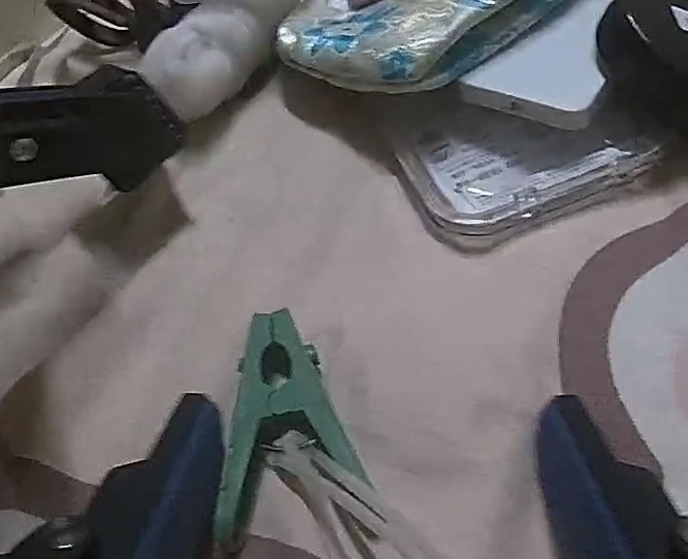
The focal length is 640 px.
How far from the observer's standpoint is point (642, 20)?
0.463 ft

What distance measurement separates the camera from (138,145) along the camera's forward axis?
15.0 centimetres

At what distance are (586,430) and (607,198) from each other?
0.237ft

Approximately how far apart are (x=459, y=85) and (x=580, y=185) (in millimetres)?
43

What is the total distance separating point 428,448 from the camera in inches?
4.71

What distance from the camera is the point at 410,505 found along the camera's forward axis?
0.368ft

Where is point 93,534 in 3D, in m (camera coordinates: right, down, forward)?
(-0.035, 0.036, 0.079)

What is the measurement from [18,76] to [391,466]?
0.233 meters

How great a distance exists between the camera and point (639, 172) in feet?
0.500

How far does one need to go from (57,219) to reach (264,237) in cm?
7.3

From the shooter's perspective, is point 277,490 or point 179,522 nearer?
point 179,522

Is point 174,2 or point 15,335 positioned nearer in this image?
point 15,335

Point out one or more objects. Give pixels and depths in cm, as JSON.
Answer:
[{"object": "green clothes peg", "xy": [274, 413], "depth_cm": 12.3}]

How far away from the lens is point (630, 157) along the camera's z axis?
0.499 ft

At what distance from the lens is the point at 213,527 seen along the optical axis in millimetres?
113

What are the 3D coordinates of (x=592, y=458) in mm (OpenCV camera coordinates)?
(40, 30, 95)

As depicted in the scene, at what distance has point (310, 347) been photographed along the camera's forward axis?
0.448 ft

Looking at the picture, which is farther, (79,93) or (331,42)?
(331,42)
